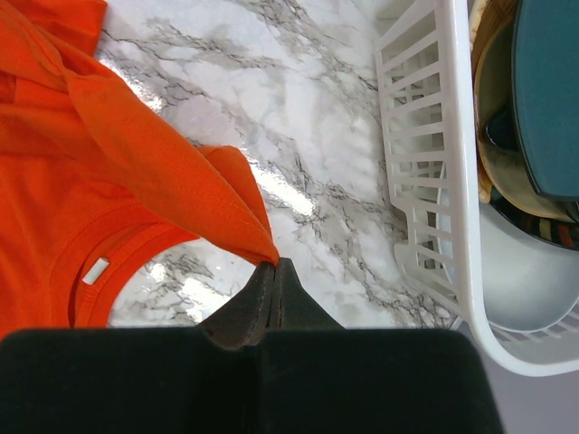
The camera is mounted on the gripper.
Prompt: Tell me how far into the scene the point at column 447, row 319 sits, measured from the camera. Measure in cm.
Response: 45.5

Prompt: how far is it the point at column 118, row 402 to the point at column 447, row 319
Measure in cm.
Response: 49.0

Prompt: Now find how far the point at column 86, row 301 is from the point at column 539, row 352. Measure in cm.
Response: 40.9

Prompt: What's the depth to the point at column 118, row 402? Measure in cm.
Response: 3.0

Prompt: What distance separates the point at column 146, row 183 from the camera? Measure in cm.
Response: 18.8

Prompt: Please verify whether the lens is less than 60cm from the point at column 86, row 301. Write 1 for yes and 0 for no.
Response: 1

